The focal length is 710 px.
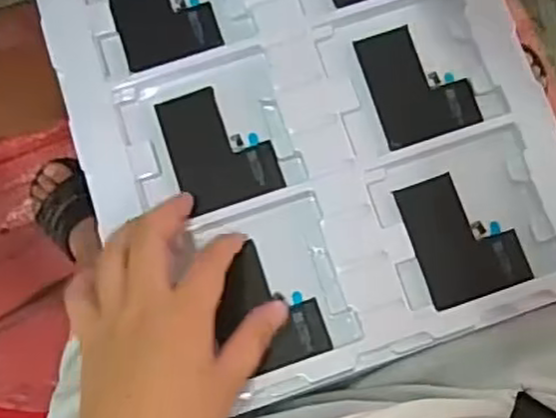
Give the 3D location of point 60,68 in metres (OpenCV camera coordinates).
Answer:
(-0.132, -0.086, 0.461)

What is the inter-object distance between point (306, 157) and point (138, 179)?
103 millimetres

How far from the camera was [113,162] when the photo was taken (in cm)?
44.7

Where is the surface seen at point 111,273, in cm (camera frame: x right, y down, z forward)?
(-8.5, 3.4, 38.3)

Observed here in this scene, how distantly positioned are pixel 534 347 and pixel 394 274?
0.319 feet

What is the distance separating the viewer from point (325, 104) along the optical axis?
44.1 centimetres

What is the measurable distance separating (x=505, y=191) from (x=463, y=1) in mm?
124

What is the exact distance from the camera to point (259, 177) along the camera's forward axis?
43.8cm

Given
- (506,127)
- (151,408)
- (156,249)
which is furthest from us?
(506,127)

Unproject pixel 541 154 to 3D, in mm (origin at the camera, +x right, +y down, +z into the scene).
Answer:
(158, -33, 415)

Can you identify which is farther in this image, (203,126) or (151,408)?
(203,126)

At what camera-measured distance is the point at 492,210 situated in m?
0.420

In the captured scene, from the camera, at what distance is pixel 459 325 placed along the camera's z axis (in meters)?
0.403

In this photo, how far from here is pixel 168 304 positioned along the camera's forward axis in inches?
14.69

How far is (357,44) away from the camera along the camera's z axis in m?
0.452

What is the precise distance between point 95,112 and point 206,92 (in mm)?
68

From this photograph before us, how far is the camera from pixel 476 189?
1.389 feet

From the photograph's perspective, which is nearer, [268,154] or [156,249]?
[156,249]

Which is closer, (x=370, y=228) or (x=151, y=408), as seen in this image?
(x=151, y=408)

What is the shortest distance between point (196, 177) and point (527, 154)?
20.1 cm

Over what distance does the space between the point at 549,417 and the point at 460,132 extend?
181 mm

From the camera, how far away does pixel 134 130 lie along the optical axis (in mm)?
454

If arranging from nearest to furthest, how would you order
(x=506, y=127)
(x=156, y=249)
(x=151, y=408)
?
(x=151, y=408), (x=156, y=249), (x=506, y=127)
